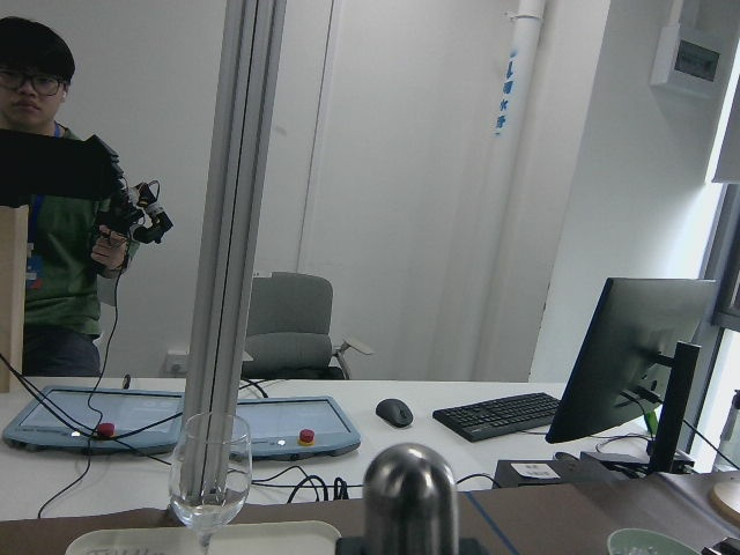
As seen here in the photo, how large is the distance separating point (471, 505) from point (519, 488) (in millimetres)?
115

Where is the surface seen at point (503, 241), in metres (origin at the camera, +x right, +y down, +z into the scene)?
(0.668, -0.198, 2.702)

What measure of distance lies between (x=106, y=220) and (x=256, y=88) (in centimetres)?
85.6

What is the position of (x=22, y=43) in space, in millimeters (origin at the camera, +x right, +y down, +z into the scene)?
(-872, -595, 1338)

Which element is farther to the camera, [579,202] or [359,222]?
[359,222]

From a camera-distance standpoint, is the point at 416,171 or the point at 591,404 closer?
the point at 591,404

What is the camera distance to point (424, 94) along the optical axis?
109.36 inches

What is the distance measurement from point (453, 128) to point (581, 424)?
2135 mm

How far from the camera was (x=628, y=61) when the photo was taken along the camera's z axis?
2.37 metres

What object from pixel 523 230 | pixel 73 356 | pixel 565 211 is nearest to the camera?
pixel 73 356

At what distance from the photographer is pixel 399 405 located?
1312mm

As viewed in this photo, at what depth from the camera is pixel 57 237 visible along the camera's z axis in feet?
4.83

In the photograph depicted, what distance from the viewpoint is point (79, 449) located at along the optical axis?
3.148 ft

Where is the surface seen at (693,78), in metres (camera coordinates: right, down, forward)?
(1.507, -0.946, 2.500)

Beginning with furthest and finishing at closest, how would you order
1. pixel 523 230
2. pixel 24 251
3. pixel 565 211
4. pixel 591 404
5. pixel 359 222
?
pixel 359 222 > pixel 523 230 > pixel 565 211 > pixel 24 251 > pixel 591 404

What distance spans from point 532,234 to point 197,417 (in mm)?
2229

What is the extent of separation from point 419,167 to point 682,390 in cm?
199.0

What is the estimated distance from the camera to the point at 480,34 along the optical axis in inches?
110.57

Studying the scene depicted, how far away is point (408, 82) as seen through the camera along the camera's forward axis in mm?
2744

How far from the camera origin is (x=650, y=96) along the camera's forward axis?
2.45 meters

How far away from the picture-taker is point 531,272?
249.1 centimetres

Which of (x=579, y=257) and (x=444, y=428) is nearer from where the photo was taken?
(x=444, y=428)

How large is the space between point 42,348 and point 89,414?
1.356 feet
